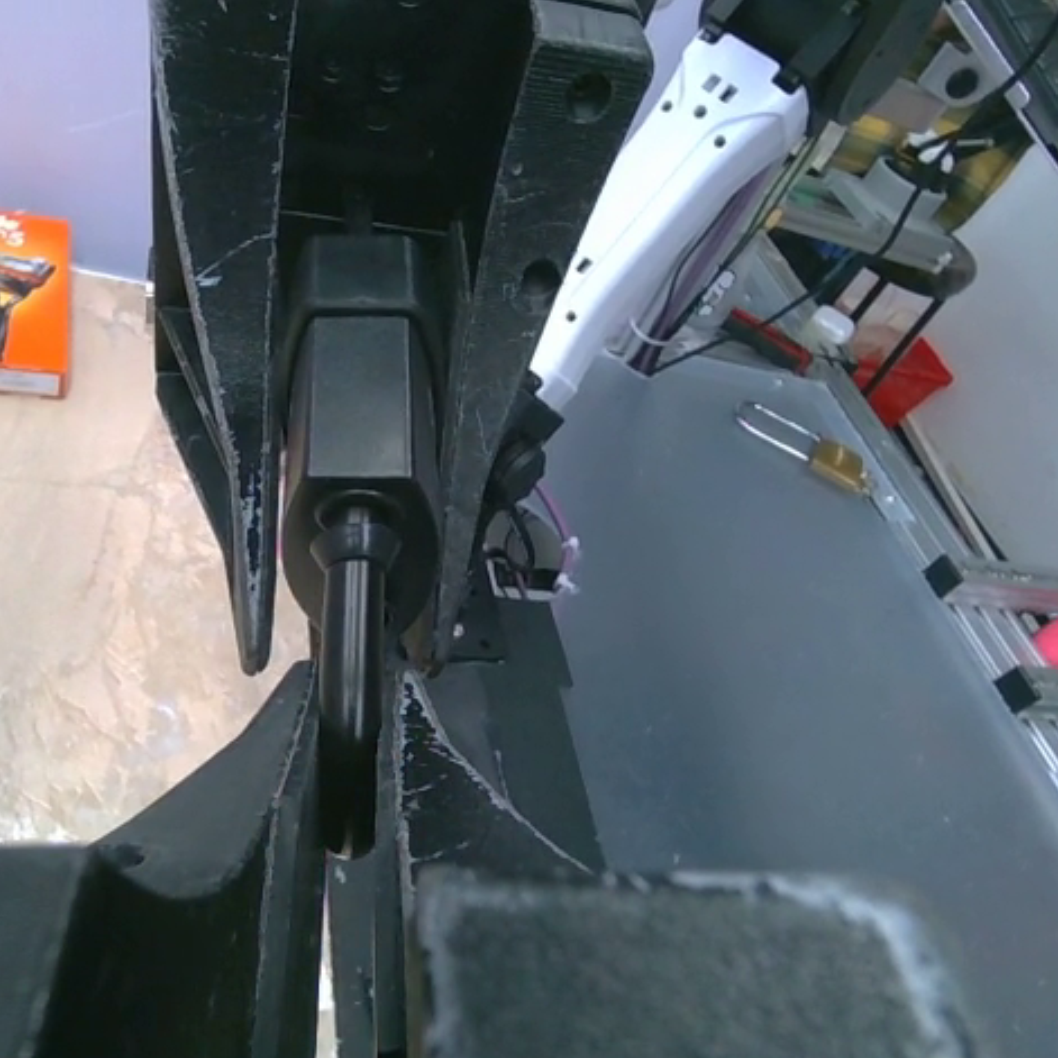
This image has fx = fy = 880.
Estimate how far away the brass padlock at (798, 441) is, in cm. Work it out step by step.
Physical size ≈ 13.0 cm
Opposite edges: (740, 409), (867, 480)
Size in the image = √((867 - 740)² + (480 - 409)²) = 145 px
Distance = focal length × physical size / size in the image = 880 × 13.0 / 145 = 78.9 cm
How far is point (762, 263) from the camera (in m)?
1.118
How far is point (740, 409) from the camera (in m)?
0.826
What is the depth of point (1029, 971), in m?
0.505
